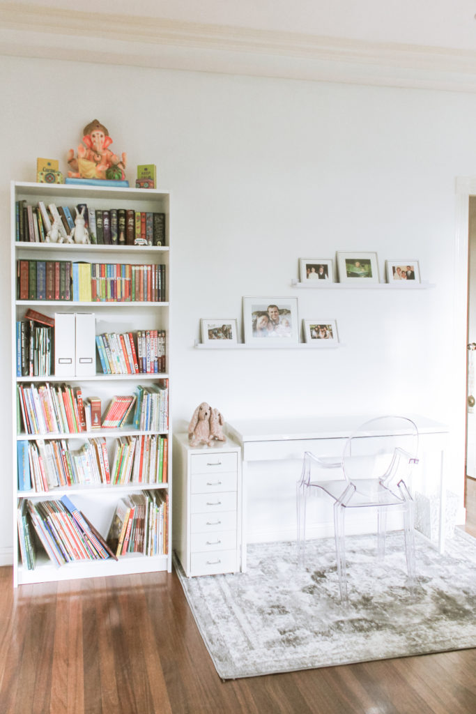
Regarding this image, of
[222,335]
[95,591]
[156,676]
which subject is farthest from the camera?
[222,335]

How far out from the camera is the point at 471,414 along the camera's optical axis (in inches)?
203

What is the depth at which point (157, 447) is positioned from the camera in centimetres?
318

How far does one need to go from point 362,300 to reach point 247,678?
2.25 meters

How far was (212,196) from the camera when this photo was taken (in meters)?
3.45

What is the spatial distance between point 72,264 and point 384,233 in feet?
6.21

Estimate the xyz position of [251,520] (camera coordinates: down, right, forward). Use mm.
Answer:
(975, 83, 3584)

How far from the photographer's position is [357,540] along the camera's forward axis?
11.9 feet

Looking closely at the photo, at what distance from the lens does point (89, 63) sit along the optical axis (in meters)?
3.25

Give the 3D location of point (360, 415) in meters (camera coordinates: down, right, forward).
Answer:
(0.36, 0.76, 3.72)

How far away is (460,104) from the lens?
12.4 feet

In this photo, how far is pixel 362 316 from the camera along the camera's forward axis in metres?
3.71

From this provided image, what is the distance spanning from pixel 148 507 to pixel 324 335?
144 centimetres

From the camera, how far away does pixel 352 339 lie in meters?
3.71

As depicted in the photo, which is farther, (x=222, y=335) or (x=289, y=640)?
(x=222, y=335)

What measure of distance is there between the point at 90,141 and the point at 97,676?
8.18 ft

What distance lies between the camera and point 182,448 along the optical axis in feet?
10.5

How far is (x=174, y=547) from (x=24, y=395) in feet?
4.07

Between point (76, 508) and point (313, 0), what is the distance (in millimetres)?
2792

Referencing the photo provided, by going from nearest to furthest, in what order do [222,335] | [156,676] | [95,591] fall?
[156,676], [95,591], [222,335]

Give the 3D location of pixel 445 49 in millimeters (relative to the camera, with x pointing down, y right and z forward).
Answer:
(-1769, 1194, 3455)

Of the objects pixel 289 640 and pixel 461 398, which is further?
pixel 461 398
